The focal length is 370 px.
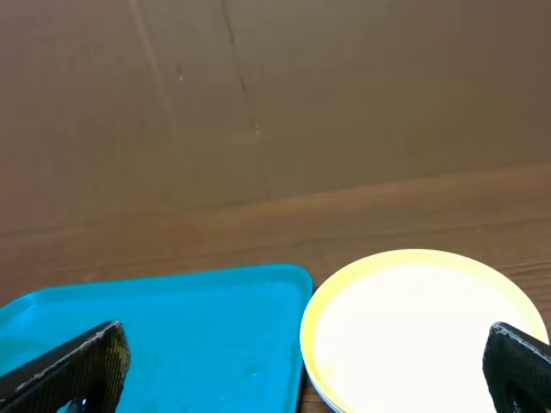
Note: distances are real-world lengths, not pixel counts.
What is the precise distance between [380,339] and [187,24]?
0.513 meters

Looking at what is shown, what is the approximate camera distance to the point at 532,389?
0.237ft

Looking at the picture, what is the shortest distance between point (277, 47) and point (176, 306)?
389mm

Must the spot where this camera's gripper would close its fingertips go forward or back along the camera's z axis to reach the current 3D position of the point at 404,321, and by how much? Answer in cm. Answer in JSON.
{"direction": "forward", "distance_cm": 22.2}

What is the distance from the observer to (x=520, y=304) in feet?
0.917

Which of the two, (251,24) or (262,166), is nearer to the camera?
(251,24)

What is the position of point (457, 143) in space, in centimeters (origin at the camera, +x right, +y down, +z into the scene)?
(28.3, -9.8, 55.7)

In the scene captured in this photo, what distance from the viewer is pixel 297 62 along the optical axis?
55.7 centimetres

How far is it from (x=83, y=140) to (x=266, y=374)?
567 mm

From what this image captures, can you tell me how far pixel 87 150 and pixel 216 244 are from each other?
330 millimetres

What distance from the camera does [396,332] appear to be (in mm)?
310

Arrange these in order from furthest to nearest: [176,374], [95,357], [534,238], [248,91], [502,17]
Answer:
[248,91] → [502,17] → [534,238] → [176,374] → [95,357]

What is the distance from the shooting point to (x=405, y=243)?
0.435 metres

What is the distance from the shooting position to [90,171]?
71.5cm

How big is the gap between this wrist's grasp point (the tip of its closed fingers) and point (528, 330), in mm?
255

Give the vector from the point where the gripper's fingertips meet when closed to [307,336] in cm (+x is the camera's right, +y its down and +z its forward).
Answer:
(2.0, 7.4, 21.5)

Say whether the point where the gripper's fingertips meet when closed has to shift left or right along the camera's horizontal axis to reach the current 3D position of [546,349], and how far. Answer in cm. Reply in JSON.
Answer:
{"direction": "right", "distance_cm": 4.7}

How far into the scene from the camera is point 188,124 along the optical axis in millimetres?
636

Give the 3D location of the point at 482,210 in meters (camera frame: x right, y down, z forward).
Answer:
(0.266, 0.005, 0.457)

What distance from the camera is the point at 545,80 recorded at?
1.615 feet

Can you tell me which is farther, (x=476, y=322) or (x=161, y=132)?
(x=161, y=132)

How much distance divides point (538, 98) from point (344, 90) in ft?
0.917

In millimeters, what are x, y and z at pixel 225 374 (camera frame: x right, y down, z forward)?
(-43, 146, 327)

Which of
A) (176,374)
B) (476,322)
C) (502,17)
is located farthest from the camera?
(502,17)

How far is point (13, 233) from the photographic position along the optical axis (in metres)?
0.819

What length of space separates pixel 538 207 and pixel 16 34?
814 mm

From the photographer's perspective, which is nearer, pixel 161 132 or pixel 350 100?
pixel 350 100
